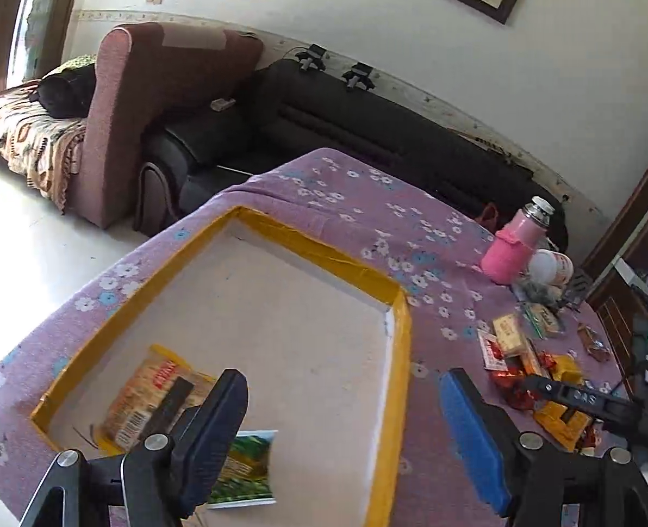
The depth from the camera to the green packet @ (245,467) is 17.6 cm.
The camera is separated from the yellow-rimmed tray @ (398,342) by 33.1 cm.
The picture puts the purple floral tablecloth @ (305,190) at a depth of 56.7 cm.
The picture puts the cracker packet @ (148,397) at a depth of 19.3 cm.
